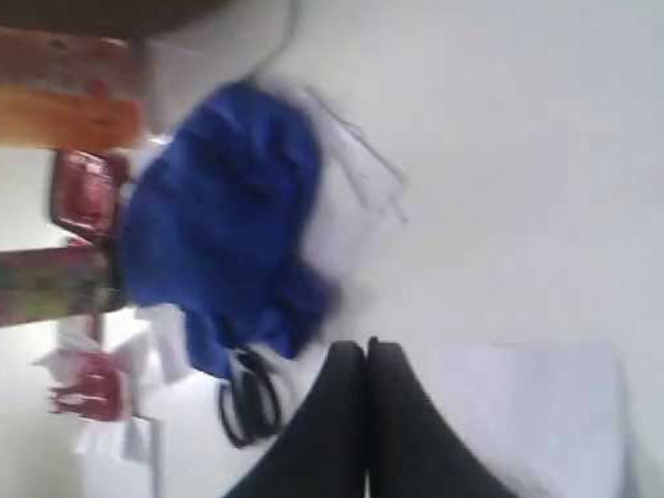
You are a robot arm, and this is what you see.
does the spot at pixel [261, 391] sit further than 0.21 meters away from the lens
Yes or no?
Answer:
yes
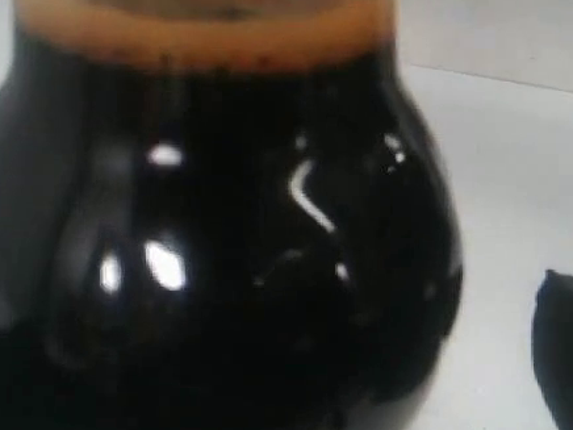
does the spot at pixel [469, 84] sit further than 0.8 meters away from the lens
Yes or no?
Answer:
no
